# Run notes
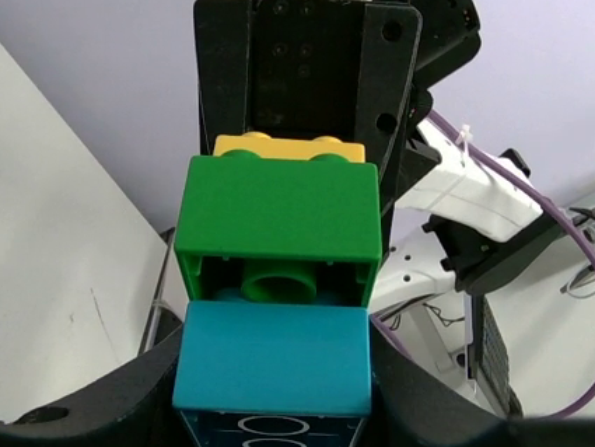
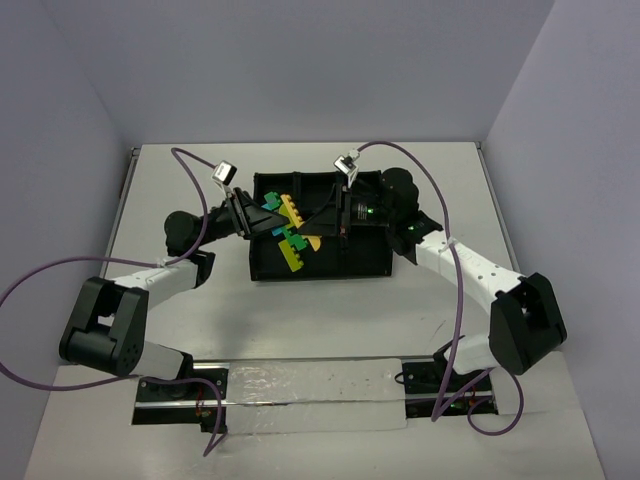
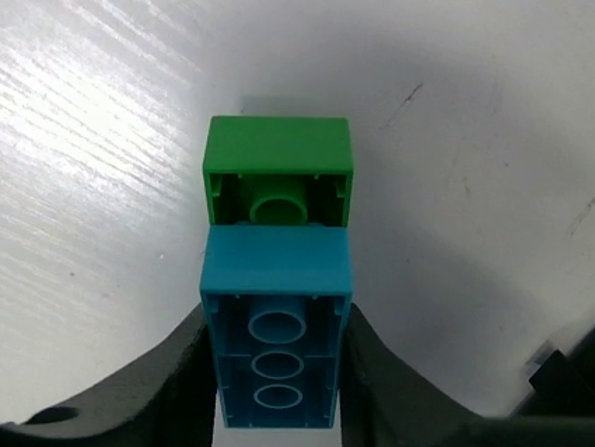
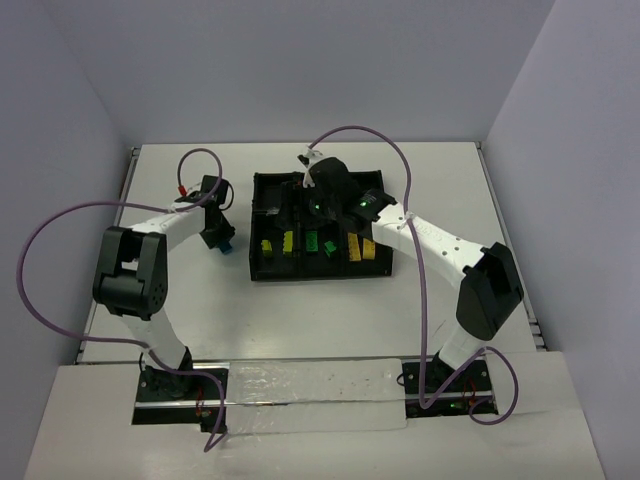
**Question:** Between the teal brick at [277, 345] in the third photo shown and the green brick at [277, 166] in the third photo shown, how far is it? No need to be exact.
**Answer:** I'd say 42 millimetres.

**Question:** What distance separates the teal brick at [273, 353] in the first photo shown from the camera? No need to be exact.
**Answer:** I'd estimate 92 millimetres.

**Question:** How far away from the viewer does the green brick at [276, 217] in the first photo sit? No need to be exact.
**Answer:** It's about 92 millimetres away.

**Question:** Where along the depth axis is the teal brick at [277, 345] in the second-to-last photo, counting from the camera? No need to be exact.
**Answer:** Around 124 millimetres.

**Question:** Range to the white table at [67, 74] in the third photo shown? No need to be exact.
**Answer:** Its depth is about 136 millimetres.

